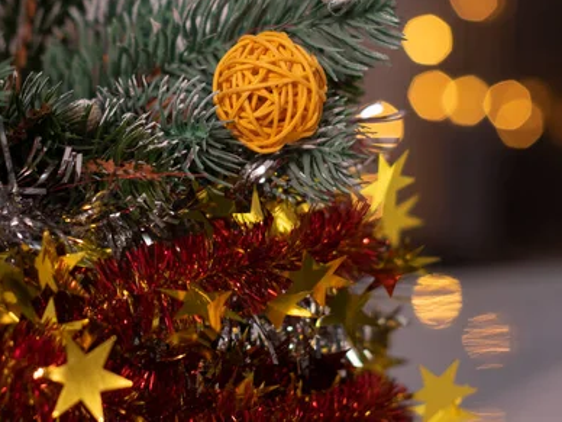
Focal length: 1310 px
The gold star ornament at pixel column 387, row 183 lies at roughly 415 millimetres from the camera.
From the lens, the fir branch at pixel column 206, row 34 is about 393 millimetres away.
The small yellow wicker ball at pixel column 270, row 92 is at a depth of 359 millimetres.
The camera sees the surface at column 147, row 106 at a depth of 385 millimetres.
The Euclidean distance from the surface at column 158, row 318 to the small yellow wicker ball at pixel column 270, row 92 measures 69 millimetres.
